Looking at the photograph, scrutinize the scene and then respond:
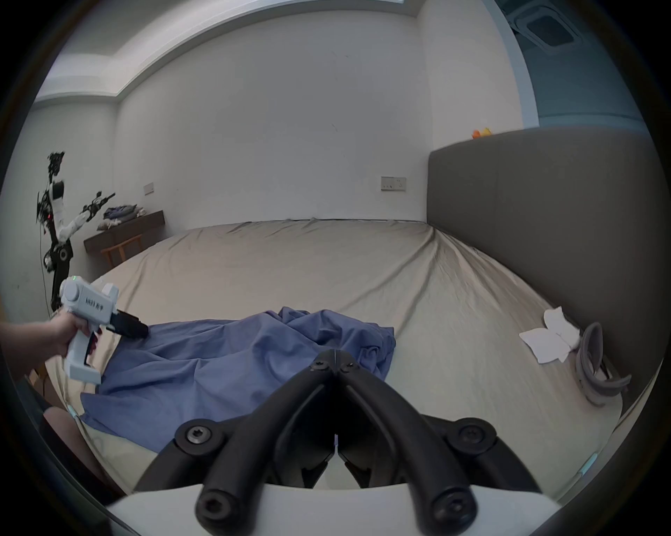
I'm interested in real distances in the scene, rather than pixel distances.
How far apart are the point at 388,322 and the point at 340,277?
0.711 feet

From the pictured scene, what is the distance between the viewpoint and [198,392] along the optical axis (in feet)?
0.620

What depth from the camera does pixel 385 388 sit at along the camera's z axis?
0.227ft

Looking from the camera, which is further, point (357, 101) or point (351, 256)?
point (357, 101)

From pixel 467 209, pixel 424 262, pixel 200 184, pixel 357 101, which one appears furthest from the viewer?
pixel 200 184

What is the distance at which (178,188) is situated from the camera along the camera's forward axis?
1.256 m

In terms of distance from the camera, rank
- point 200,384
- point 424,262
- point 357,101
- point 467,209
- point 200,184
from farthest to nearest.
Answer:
point 200,184, point 357,101, point 467,209, point 424,262, point 200,384

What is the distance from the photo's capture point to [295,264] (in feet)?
2.119

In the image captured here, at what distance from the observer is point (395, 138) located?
110.1 centimetres

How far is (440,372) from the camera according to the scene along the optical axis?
247 mm

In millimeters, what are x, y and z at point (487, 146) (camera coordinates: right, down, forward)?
(589, -476, 522)

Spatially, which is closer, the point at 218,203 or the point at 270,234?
the point at 270,234

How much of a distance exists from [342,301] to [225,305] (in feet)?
0.936

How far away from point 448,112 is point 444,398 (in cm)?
135.5

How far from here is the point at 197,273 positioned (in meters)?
0.604

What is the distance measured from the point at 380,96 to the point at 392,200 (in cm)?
75.5

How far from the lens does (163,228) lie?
55.35 inches

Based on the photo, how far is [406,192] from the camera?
1.251 metres

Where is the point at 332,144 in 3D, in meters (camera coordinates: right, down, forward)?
(-0.023, -0.815, 1.144)

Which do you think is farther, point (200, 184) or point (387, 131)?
point (200, 184)

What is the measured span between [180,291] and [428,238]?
3.308 feet

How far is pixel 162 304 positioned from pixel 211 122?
144.2cm

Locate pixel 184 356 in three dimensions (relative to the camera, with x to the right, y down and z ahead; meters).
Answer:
(-0.250, 0.146, 0.245)
